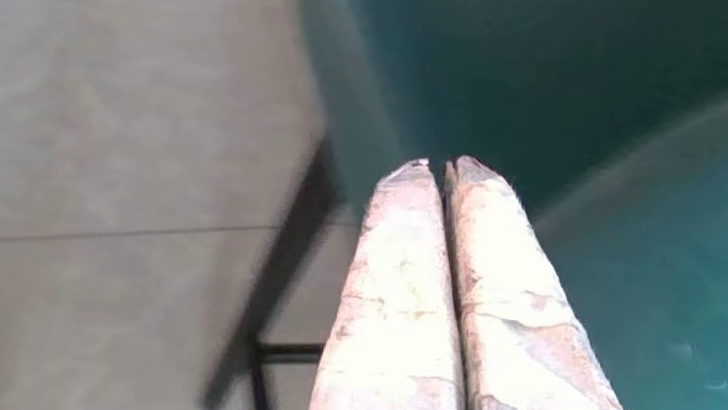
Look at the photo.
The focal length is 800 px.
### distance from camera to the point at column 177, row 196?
About 1.110 m.

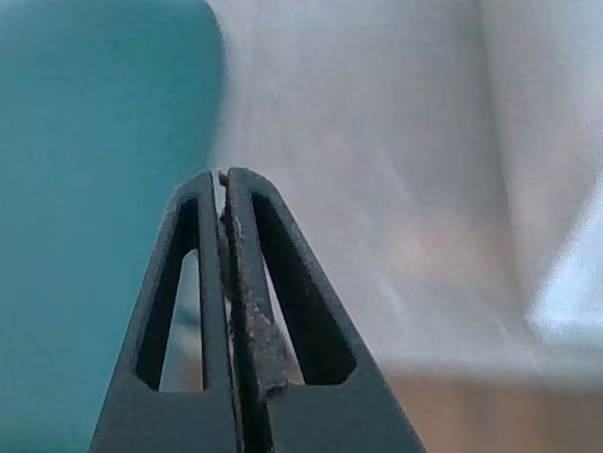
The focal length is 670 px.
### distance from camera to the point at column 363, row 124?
About 1.087 m.

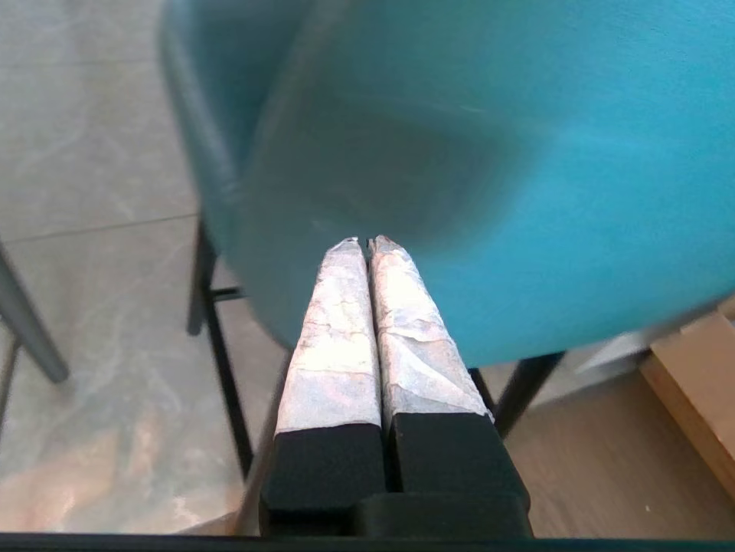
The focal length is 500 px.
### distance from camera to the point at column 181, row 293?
About 0.940 m.

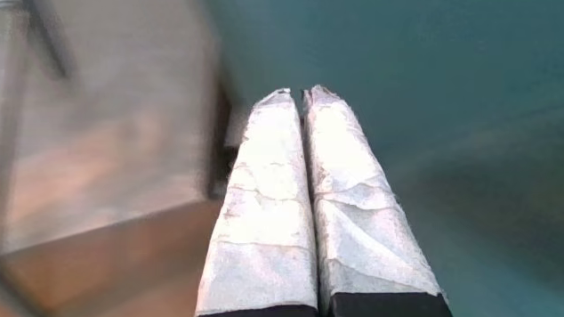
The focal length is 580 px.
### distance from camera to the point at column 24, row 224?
About 0.832 m.

